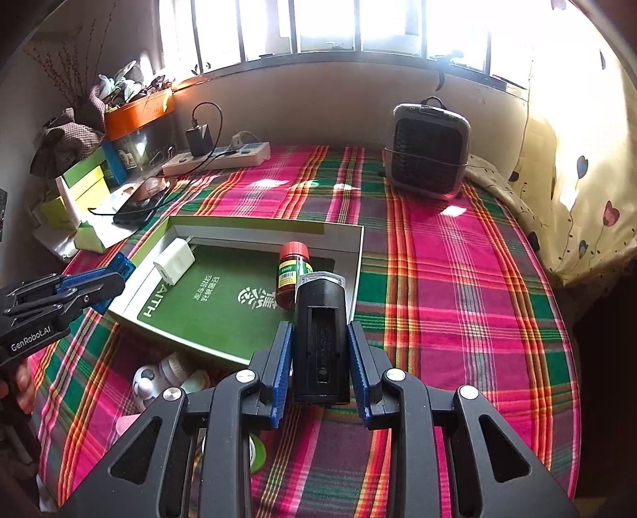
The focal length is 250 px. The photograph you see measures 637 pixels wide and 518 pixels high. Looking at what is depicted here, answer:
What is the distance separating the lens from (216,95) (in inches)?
19.16

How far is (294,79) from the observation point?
0.429m

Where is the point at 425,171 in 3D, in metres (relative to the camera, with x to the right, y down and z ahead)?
(0.152, -0.134, 0.299)

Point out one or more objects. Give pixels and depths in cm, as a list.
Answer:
- green box (223,229): 26.7 cm
- black block (321,339): 10.6 cm

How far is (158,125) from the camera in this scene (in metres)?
0.500

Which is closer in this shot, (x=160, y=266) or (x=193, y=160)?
(x=160, y=266)

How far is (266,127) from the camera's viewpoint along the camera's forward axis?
52.4 centimetres

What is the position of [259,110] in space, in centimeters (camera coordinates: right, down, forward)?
(-13.9, -38.3, 49.8)

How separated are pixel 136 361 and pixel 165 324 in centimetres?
5.0

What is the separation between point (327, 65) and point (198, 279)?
19.35 inches

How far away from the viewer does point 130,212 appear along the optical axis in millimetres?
315

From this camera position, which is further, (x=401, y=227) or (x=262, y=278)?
(x=401, y=227)

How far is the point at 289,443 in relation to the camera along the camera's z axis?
13.5 centimetres

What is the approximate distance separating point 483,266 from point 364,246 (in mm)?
143

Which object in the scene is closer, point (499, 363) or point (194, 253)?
point (499, 363)

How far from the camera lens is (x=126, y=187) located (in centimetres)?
48.1

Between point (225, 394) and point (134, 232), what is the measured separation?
0.379 meters

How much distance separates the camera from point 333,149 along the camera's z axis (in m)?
0.479
